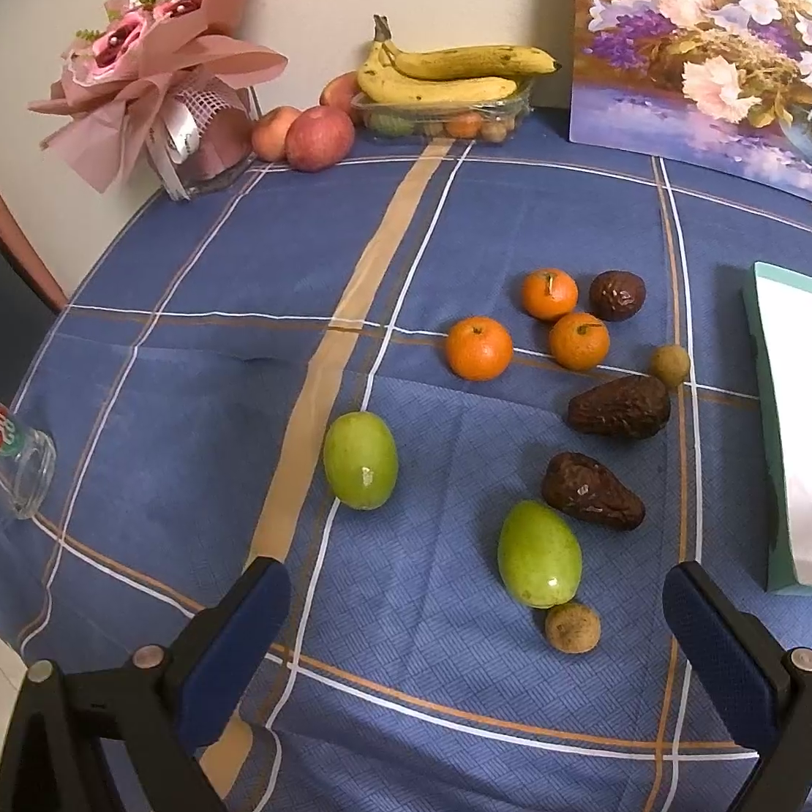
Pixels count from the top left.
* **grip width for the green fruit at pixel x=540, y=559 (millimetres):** 38
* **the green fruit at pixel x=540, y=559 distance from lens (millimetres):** 193
